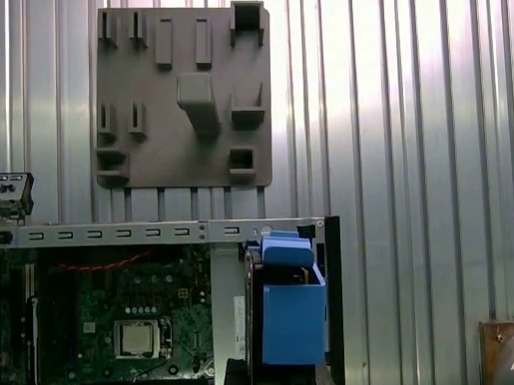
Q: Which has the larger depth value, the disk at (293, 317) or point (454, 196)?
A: Point (454, 196)
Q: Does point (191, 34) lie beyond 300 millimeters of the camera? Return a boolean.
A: True
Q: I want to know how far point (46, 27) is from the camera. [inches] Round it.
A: ~19 inches
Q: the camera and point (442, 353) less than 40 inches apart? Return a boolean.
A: True
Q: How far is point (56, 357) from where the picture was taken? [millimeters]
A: ~394 millimeters
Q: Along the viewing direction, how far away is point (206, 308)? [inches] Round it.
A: ~17 inches
